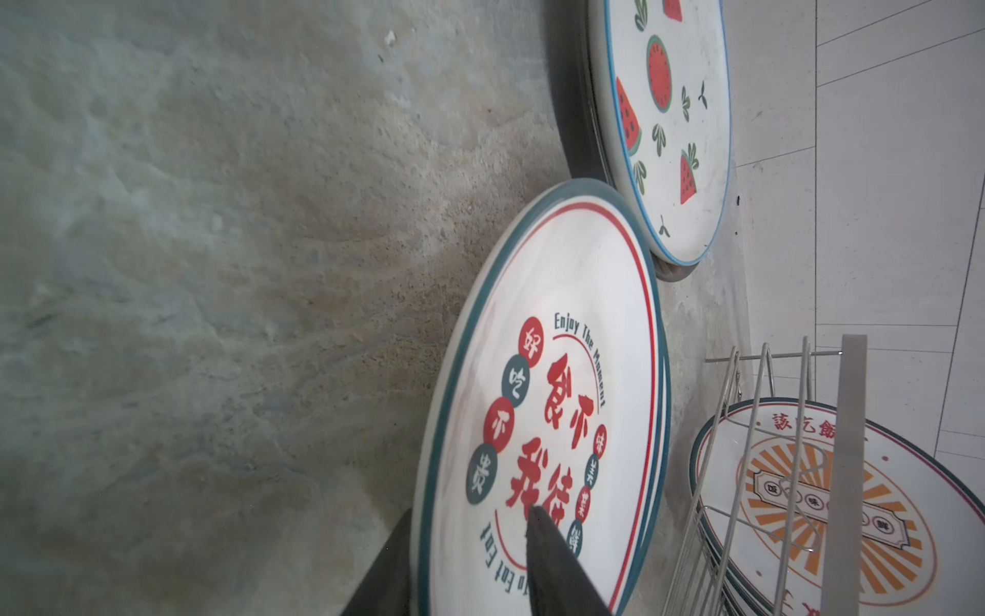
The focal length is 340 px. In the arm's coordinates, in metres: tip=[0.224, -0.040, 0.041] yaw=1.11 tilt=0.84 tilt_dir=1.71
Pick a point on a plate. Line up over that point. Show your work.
Plate: at (549, 430)
Going straight down, the gripper lands at: (400, 480)
Offset right in the image ≈ 0.071 m
Offset up in the image ≈ 0.004 m
Image right, in the arm's axes = (cos(yaw), sin(yaw)) = (cos(1.11), sin(1.11)) = (0.445, 0.896)
Image up, in the arm's axes = (-sin(yaw), cos(yaw)) = (-0.896, 0.445)
Move = offset right × image right + offset up × image up = 0.071 × (0.445, 0.896) + 0.004 × (-0.896, 0.445) = (0.028, 0.065) m
Target = tip + move = (0.224, -0.040) + (0.028, 0.065) = (0.252, 0.025) m
Length of the move = √(0.028² + 0.065²) = 0.071 m
Lined up already (within 0.02 m)? 0.071 ≥ 0.02, so no
